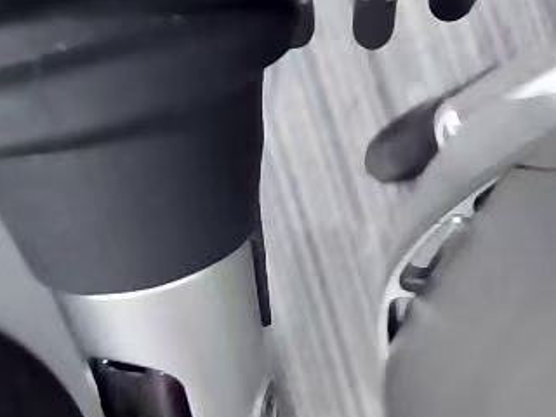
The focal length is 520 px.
A string stretched from point (315,157) to point (89,216) would measure 564 millimetres.
Relative to the camera, point (509,254) sits at a depth of 126 millimetres.
Along the camera's viewing axis, point (317,181) is 615 millimetres out.
